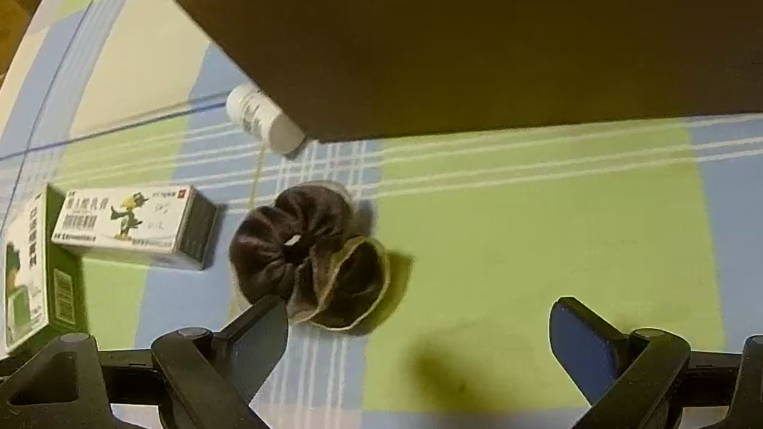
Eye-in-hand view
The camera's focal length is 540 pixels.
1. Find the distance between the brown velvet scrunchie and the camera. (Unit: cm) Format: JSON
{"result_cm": 21.9}
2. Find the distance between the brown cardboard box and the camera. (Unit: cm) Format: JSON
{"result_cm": 17.7}
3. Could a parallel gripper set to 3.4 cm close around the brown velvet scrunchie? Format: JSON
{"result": false}
